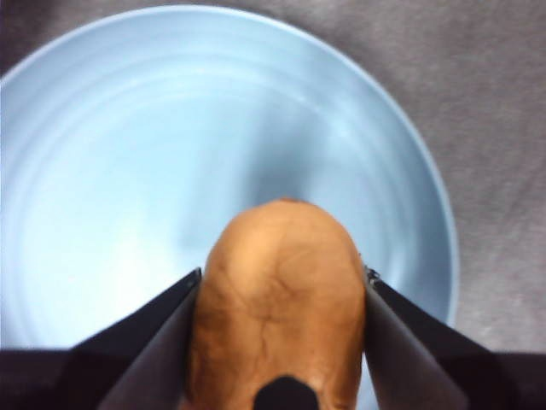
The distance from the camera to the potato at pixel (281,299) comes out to 92 millimetres.
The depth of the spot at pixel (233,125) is 159 millimetres.
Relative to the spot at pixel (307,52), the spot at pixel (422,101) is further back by 24 millimetres.
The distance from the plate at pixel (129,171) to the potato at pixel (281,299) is 99 millimetres.
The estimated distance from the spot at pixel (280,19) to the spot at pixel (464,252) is 128 millimetres.
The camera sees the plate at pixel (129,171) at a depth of 159 millimetres.
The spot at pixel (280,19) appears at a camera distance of 162 millimetres.
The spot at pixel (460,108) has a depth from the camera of 166 millimetres.
